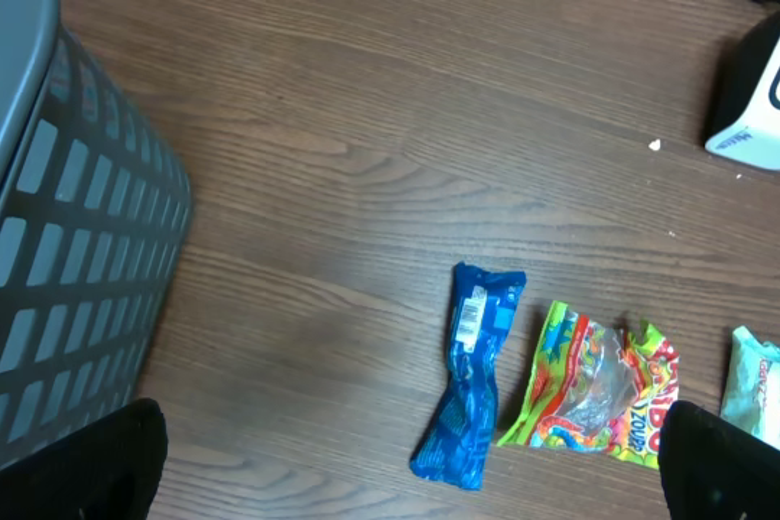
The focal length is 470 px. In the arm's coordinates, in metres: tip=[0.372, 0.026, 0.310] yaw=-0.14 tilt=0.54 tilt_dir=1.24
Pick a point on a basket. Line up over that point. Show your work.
Basket: pixel (44, 260)
Where the gripper would land: (364, 324)
Offset right in the picture ≈ -0.144 m
Offset up in the picture ≈ 0.040 m
Picture right, in the arm's axes = (cos(yaw), sin(yaw)) = (cos(-0.14), sin(-0.14)) = (0.990, -0.140)
Picture up, in the arm's axes = (-sin(yaw), cos(yaw)) = (0.140, 0.990)
Move = offset right · picture right + offset up · picture up = -0.144 · (0.990, -0.140) + 0.040 · (0.140, 0.990) = (-0.137, 0.060) m
Target = tip + move = (0.372, 0.026) + (-0.137, 0.060) = (0.235, 0.086) m
Length of the move = √((-0.137)² + 0.060²) = 0.150 m
Lined up before moving (within 0.02 m)? 0.150 ≥ 0.02, so no
